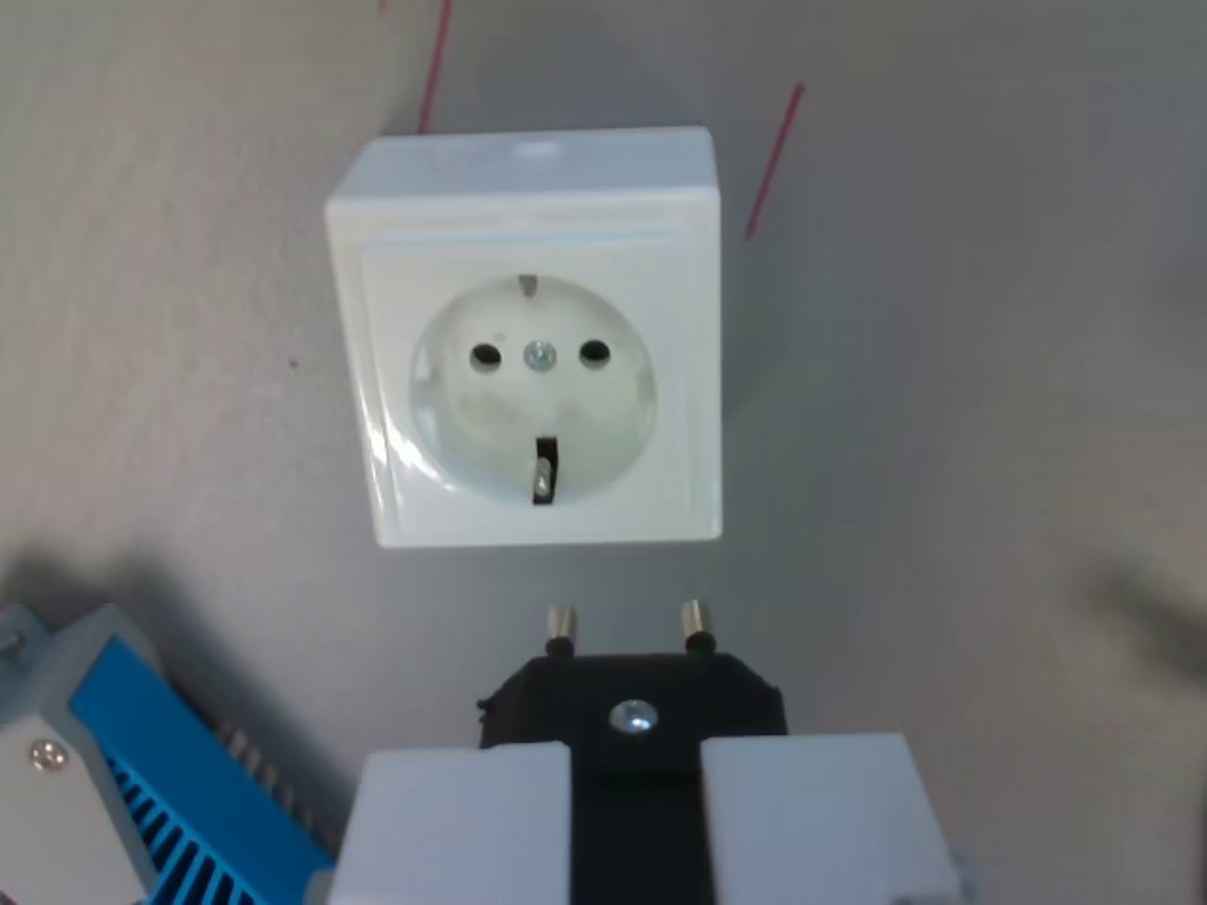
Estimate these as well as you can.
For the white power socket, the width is six centimetres.
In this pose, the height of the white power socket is five centimetres.
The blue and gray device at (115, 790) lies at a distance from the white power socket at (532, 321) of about fourteen centimetres.
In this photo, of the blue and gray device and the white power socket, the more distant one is the blue and gray device.
